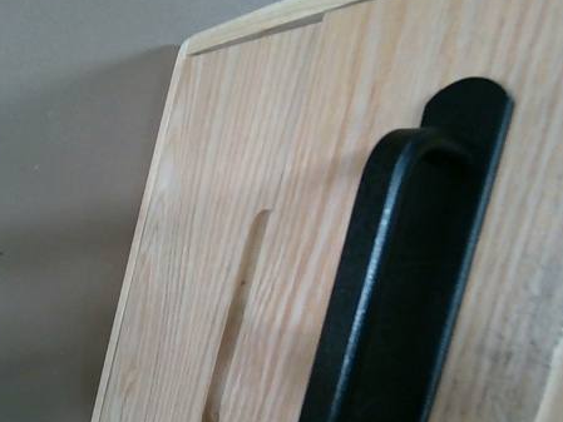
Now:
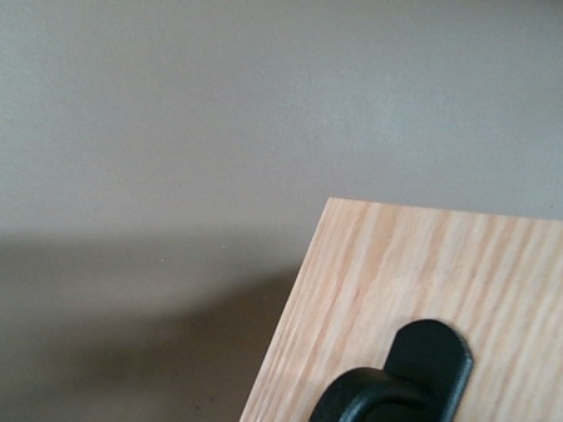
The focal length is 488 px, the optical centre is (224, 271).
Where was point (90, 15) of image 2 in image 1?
out of view
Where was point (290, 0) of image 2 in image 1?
out of view
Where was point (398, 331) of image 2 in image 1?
moved
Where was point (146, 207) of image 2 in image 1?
out of view
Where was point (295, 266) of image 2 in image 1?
[86, 70]
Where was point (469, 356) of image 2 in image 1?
moved
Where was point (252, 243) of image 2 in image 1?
[9, 35]
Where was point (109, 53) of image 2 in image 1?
out of view
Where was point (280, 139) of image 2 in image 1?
out of view
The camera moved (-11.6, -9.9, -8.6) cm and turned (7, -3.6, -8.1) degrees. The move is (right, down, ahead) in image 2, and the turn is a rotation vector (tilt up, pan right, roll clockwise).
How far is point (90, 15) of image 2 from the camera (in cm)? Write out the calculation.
In image 1: out of view, so can't triangulate
Depth ≈ 31.8 cm
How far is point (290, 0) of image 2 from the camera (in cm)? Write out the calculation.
In image 1: out of view, so can't triangulate
Depth ≈ 38.0 cm
